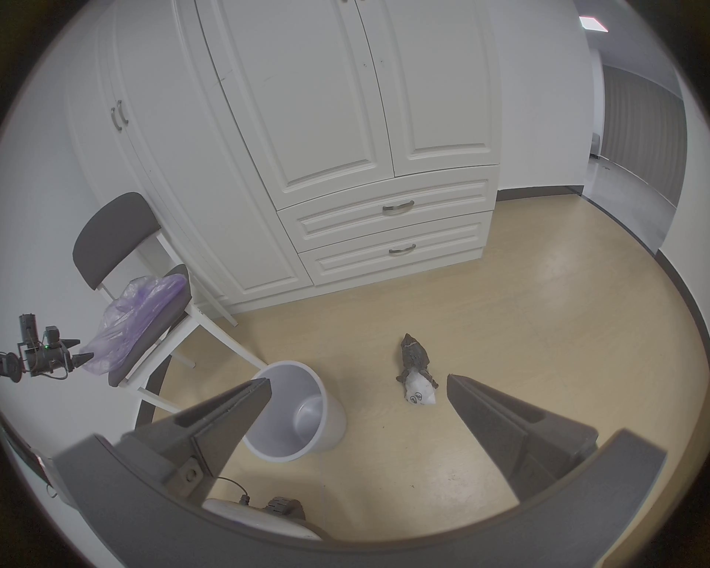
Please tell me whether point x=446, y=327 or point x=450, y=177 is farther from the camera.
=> Point x=446, y=327
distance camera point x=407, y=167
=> 0.526 metres
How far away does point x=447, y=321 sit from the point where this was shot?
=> 0.661 metres
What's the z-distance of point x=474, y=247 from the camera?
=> 0.766 metres
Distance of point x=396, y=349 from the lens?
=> 0.641 metres
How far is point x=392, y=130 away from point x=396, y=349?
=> 0.687 metres
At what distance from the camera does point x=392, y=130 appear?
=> 0.449 metres
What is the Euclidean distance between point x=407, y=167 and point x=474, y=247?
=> 0.484 metres
